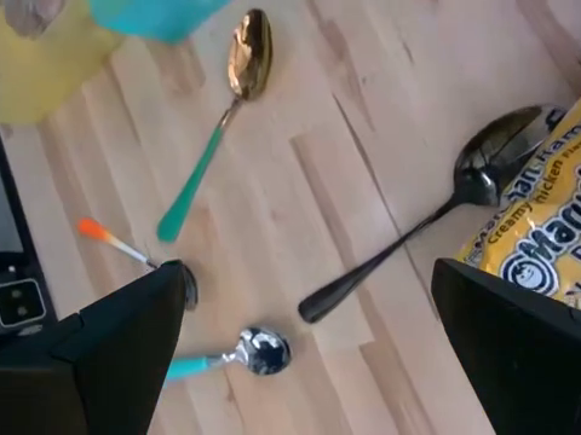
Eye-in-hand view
left/right distance from the fingertips to the dark spoon at x=496, y=152
I need it in cm. A rough figure will do. Tell me briefly. Around 11 centimetres right.
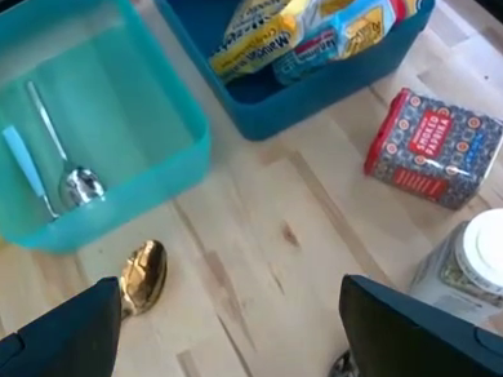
left/right distance from the fingertips to the jar at x=494, y=261
I need it in cm. A rough figure will do. Tell me briefly. Around 14 centimetres right.
